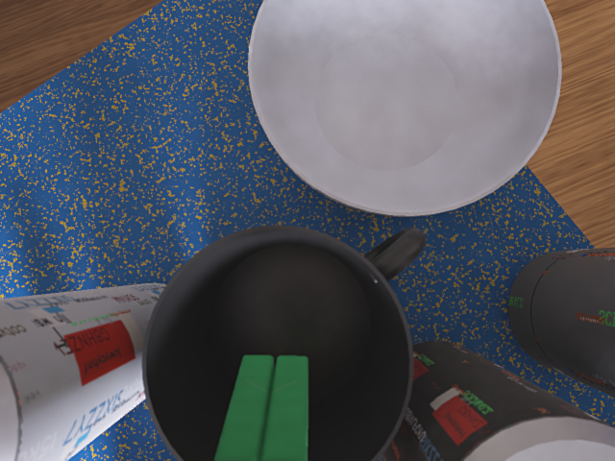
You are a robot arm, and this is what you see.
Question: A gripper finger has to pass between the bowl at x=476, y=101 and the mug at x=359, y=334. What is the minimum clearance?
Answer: around 5 mm

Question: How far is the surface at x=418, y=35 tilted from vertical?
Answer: around 58°

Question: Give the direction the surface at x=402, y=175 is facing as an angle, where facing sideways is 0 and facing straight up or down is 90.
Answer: around 57°

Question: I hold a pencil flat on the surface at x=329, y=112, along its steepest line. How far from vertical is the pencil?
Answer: around 90°

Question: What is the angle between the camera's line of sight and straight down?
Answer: around 6°

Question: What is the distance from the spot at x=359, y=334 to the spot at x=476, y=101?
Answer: around 144 mm

